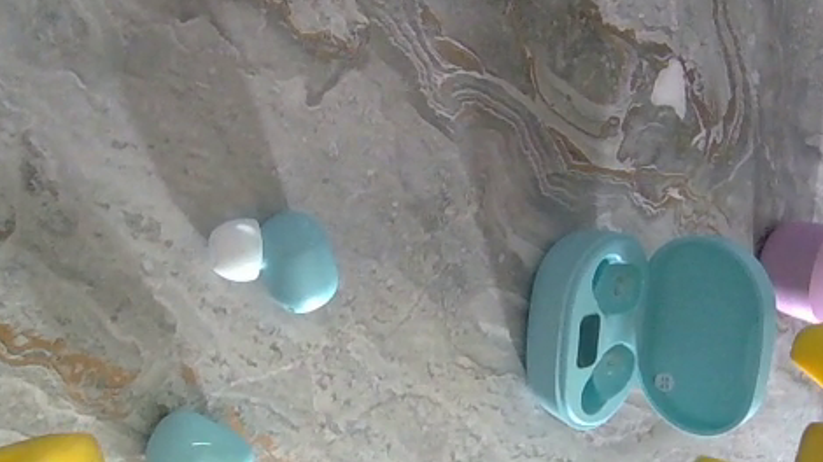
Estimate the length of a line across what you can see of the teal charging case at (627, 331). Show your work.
True size ≈ 6.8 cm
Edge pixels: (527, 327), (774, 338)
Size in pixels = √((774 − 527)² + (338 − 327)²) = 247 px
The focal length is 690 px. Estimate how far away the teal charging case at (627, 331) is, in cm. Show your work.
Depth = focal length × true size / size in pixels = 690 × 6.8 / 247 = 19.0 cm
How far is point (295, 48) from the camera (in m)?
0.144
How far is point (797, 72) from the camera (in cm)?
28.5
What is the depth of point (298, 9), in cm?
14.3
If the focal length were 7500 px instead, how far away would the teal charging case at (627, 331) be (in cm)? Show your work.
Depth = focal length × true size / size in pixels = 7500 × 6.8 / 247 = 206.5 cm
